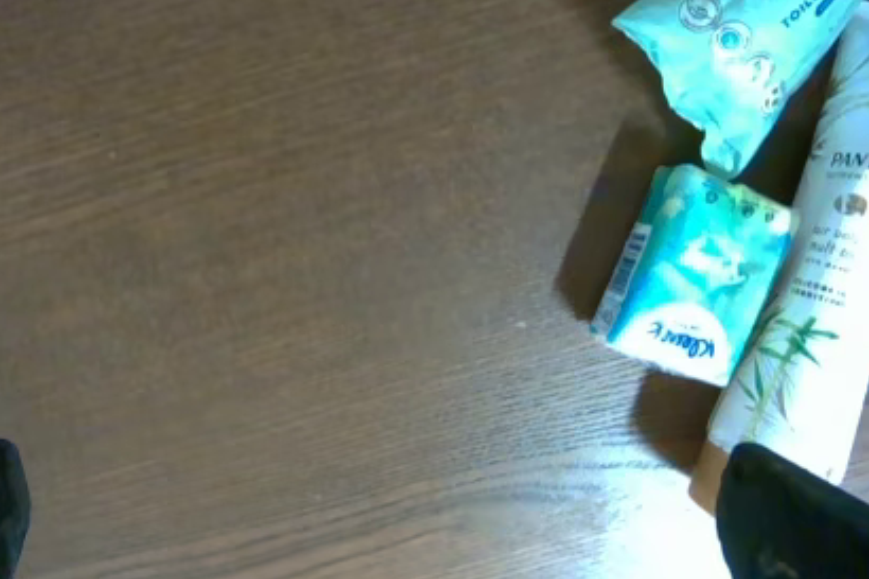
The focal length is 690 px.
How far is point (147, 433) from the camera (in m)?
0.296
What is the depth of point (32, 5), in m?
0.275
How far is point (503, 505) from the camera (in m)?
0.303
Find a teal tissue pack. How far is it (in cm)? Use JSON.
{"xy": [706, 244], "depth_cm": 26.0}
